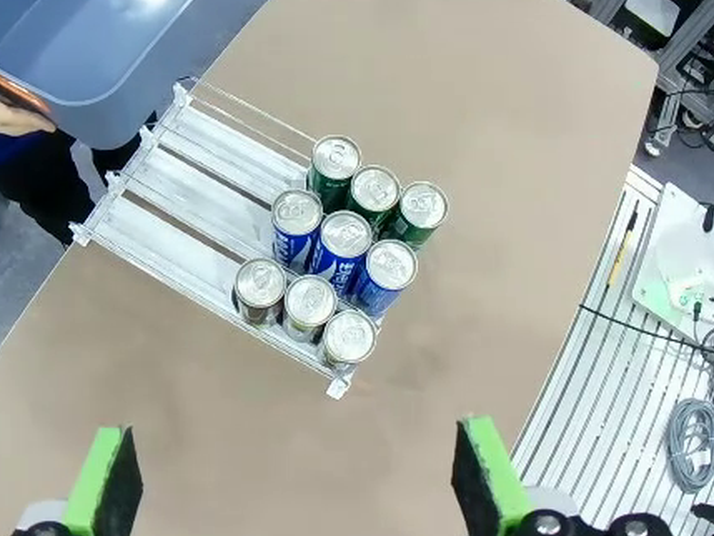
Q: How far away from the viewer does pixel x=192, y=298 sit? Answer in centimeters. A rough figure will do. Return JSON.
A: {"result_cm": 67}
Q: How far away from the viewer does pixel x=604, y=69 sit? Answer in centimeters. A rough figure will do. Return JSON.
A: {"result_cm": 86}
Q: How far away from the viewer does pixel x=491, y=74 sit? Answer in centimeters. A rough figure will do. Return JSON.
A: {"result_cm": 83}
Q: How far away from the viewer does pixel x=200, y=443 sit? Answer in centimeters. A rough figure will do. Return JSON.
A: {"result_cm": 63}
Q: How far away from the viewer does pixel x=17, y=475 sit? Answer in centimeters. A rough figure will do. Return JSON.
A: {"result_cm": 58}
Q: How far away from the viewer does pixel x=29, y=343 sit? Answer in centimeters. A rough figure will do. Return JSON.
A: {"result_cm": 62}
